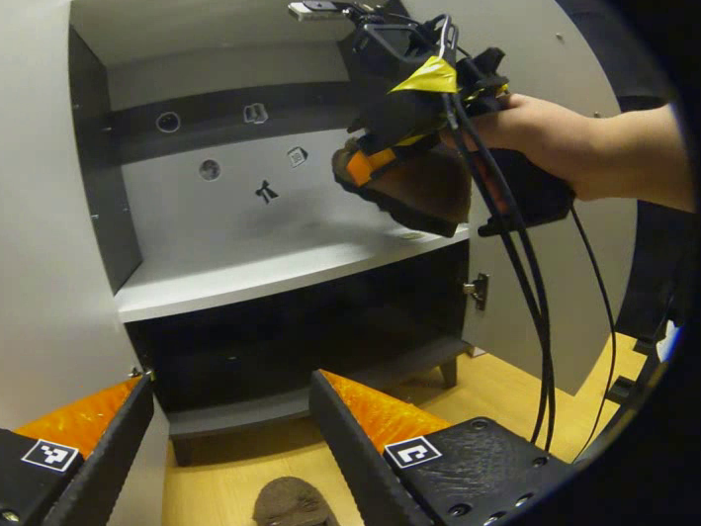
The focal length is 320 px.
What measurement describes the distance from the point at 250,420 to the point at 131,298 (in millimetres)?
225

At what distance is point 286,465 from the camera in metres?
0.378

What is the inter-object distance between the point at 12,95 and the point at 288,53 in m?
0.577

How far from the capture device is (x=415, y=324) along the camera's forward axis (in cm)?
54.0

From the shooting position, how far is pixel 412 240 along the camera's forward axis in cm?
40.7

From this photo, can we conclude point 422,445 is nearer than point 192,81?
Yes

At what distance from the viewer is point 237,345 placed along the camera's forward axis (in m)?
0.509

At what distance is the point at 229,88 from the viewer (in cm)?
48.2

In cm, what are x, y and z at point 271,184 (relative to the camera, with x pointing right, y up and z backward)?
(-14.2, 16.6, -55.6)

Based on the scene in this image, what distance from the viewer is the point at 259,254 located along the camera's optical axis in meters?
0.429

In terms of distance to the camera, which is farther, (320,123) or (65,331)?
(320,123)

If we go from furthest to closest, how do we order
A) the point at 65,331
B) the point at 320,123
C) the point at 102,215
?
the point at 320,123
the point at 102,215
the point at 65,331

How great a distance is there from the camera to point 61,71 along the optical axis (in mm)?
163

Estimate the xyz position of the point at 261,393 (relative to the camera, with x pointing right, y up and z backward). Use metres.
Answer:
(-0.107, -0.204, -0.389)

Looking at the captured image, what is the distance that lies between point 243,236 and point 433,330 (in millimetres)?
386

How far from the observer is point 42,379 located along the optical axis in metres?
0.103

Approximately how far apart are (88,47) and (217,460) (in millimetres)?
786

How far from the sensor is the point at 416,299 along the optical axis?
1.940 ft

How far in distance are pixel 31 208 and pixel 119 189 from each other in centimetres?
31.0

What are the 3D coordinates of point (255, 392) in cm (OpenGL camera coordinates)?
(-11.7, -20.5, -39.2)

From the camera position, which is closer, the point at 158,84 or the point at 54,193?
the point at 54,193

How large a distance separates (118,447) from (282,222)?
0.540 metres

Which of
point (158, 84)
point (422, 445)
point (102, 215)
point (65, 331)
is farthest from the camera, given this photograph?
point (158, 84)
